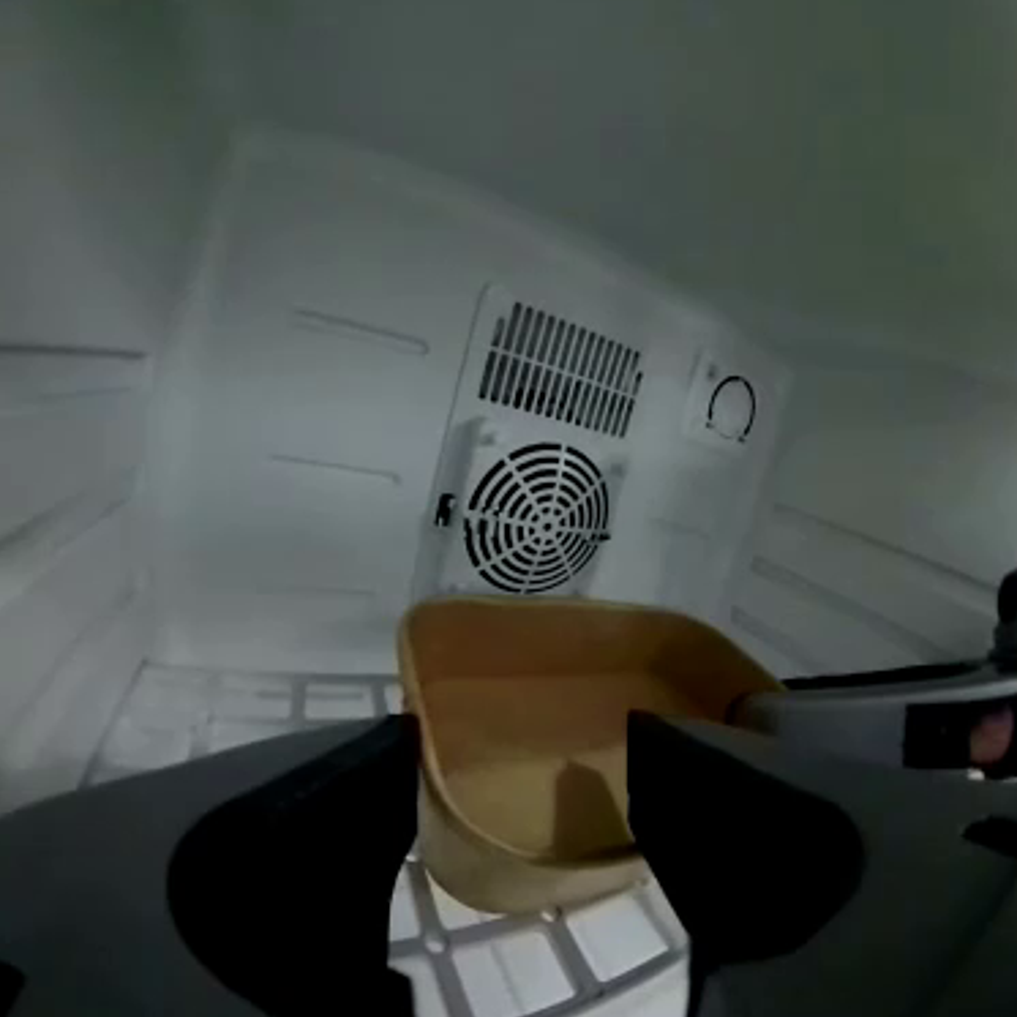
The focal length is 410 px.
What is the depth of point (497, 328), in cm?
17.4
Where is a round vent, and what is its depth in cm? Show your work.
Position in the image: (541, 508)
Edges: (473, 560), (600, 475)
Apparent size = sqrt((600 - 473)**2 + (560 - 475)**2) = 153 px
Real size ~ 7.6 cm
Distance = focal length * real size / apparent size = 410 * 7.6 / 153 = 20.4 cm
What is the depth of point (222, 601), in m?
0.160
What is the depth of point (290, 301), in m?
0.137
